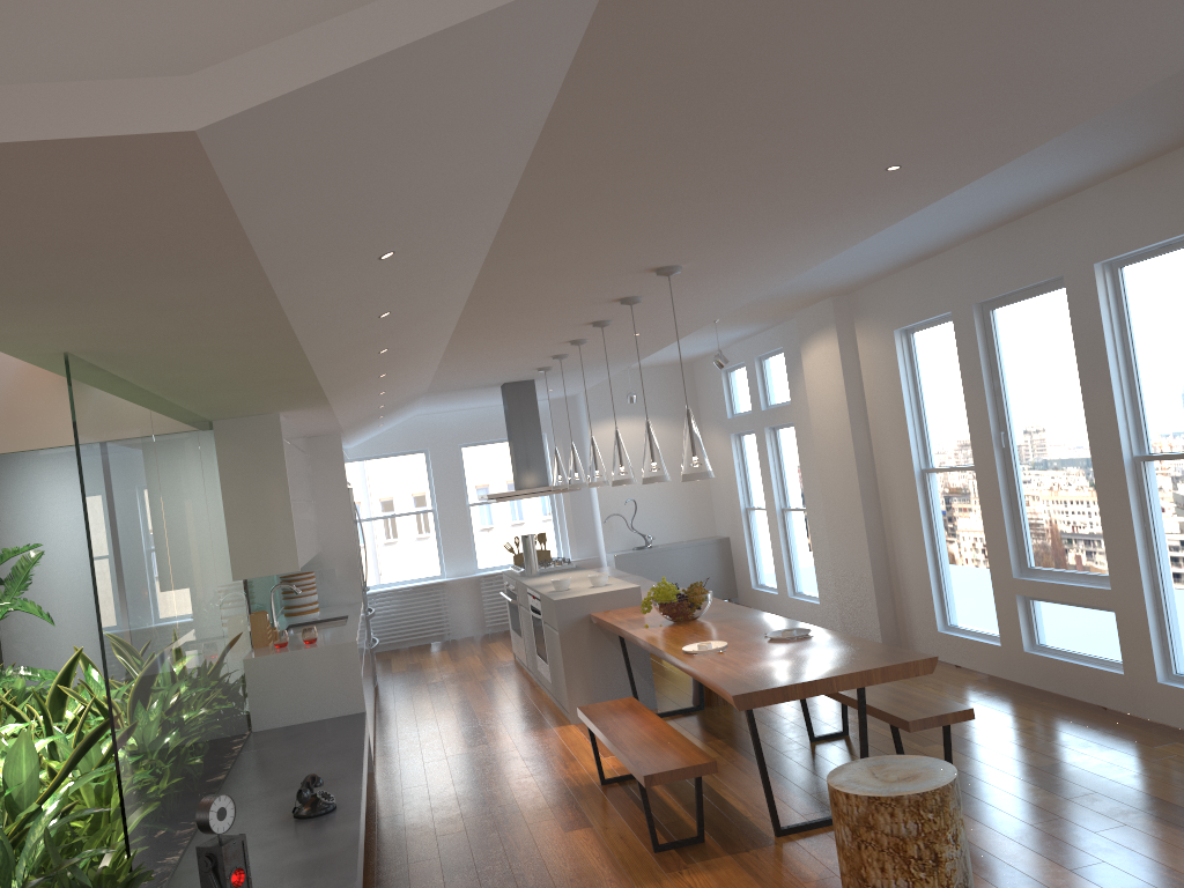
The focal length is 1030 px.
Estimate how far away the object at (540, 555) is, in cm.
963.8
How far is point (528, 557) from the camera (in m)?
8.67
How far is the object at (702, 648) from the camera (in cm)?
501.2
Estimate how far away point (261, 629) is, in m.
6.66
